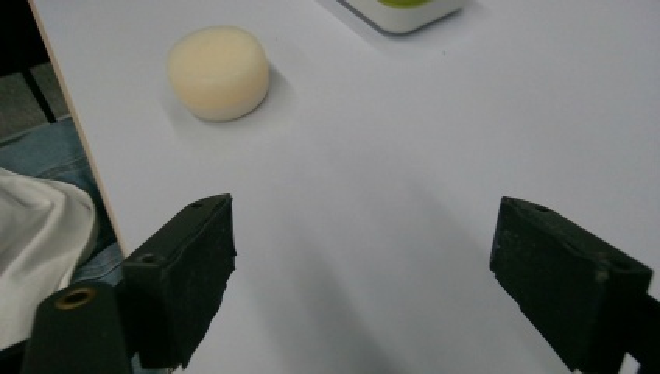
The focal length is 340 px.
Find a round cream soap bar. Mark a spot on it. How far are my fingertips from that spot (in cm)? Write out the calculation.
Where the fingertips would meet: at (356, 206), depth ≈ 11.2 cm
Round cream soap bar: at (217, 58), depth ≈ 21.1 cm
Forward = object depth − fingertip depth = 21.1 − 11.2 = 9.9 cm
Right of the fingertips ≈ -7.9 cm
Down from the fingertips ≈ -8.7 cm
Distance = √(forward² + right² + down²) = √(9.9² + (-7.9)² + (-8.7)²) = 15.4 cm
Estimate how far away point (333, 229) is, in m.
0.186
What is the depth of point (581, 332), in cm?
6.6
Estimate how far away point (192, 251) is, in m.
0.069
